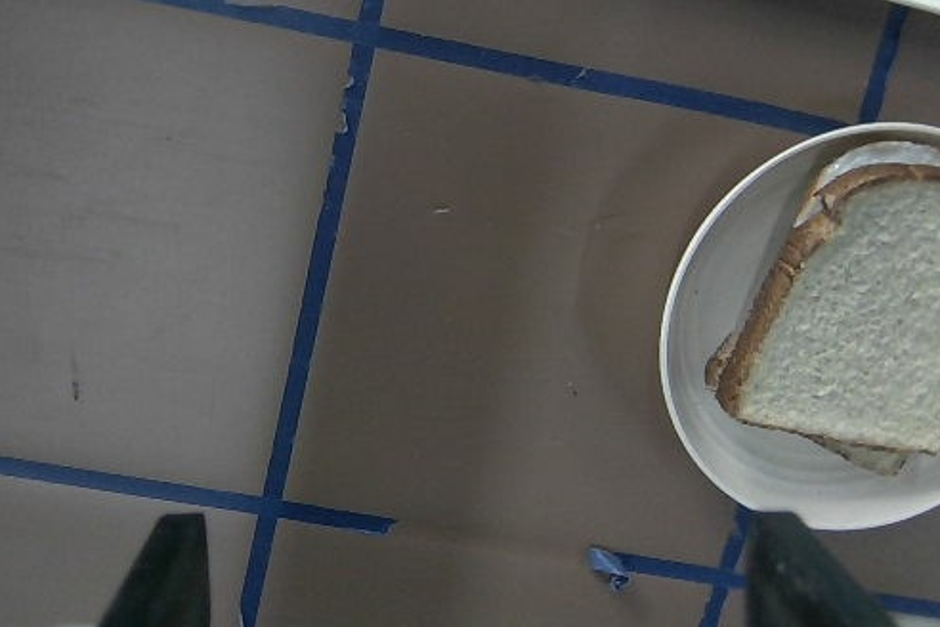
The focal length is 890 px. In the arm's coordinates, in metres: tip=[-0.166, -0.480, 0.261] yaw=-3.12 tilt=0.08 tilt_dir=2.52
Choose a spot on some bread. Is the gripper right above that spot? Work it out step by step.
Bread: at (877, 314)
Going straight down, the gripper lands at: (396, 251)
Gap right in the image ~ 0.212 m
Gap up in the image ~ -0.029 m
Image right, in the arm's axes = (cos(yaw), sin(yaw)) = (cos(-3.12), sin(-3.12)) = (-1.000, -0.022)
Image up, in the arm's axes = (-sin(yaw), cos(yaw)) = (0.022, -1.000)
Move = gap right * image right + gap up * image up = 0.212 * (-1.000, -0.022) + (-0.029) * (0.022, -1.000) = (-0.213, 0.024) m
New position = tip + move = (-0.166, -0.480) + (-0.213, 0.024) = (-0.379, -0.456) m
Distance to move = sqrt((-0.213)**2 + 0.024**2) = 0.214 m
Lined up (within 0.02 m)? 0.214 >= 0.02, so no
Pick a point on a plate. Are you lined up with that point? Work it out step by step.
Plate: at (770, 471)
Going straight down, the gripper lands at: (396, 251)
Gap right in the image ~ 0.184 m
Gap up in the image ~ -0.117 m
Image right, in the arm's axes = (cos(yaw), sin(yaw)) = (cos(-3.12), sin(-3.12)) = (-1.000, -0.022)
Image up, in the arm's axes = (-sin(yaw), cos(yaw)) = (0.022, -1.000)
Move = gap right * image right + gap up * image up = 0.184 * (-1.000, -0.022) + (-0.117) * (0.022, -1.000) = (-0.187, 0.113) m
New position = tip + move = (-0.166, -0.480) + (-0.187, 0.113) = (-0.353, -0.367) m
Distance to move = sqrt((-0.187)**2 + 0.113**2) = 0.218 m
Lined up (within 0.02 m)? 0.218 >= 0.02, so no
